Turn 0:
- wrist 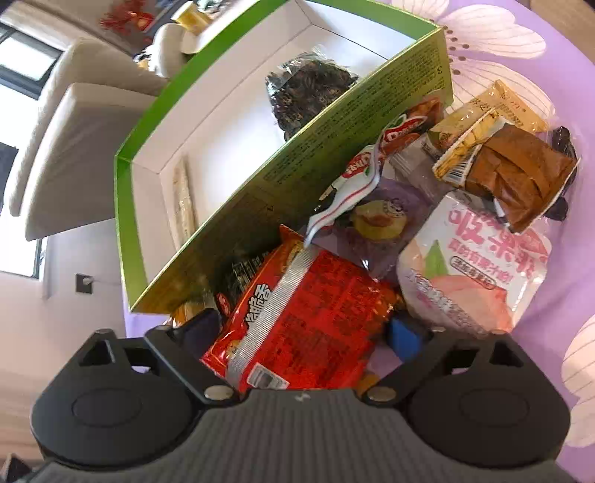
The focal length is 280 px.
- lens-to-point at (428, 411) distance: 0.046 m
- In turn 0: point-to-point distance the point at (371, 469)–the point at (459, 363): 0.055 m
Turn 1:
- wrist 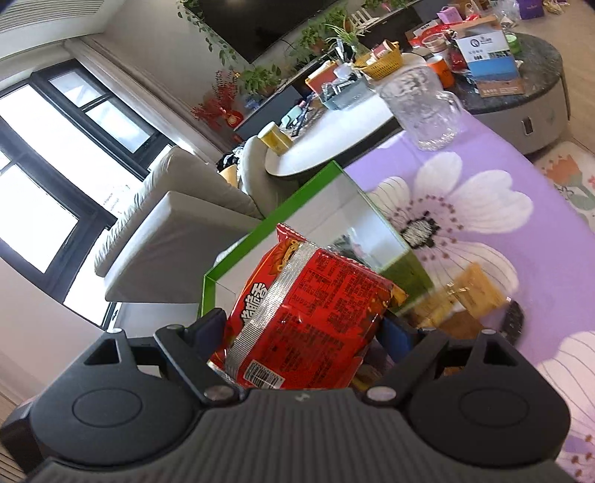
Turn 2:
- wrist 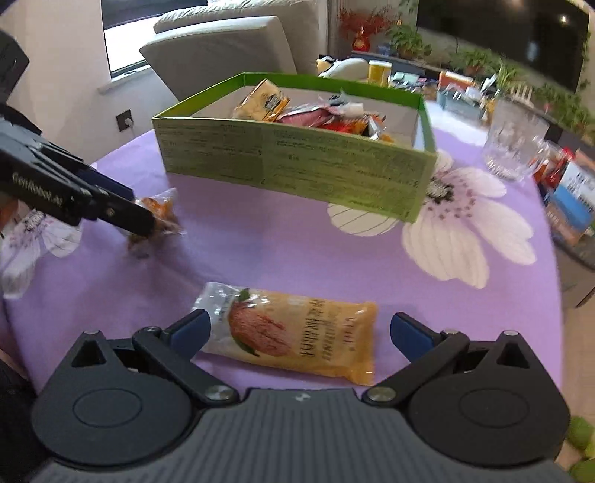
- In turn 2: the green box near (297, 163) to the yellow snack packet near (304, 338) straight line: 0.145 m
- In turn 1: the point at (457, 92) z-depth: 0.652 m
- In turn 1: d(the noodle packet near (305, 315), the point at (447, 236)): 0.214 m
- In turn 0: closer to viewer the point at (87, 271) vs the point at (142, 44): the point at (87, 271)
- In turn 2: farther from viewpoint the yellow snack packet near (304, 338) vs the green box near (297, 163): the green box
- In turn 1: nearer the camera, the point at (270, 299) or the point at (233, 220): the point at (270, 299)
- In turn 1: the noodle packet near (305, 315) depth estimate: 0.111 m
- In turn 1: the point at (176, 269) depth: 0.811 m
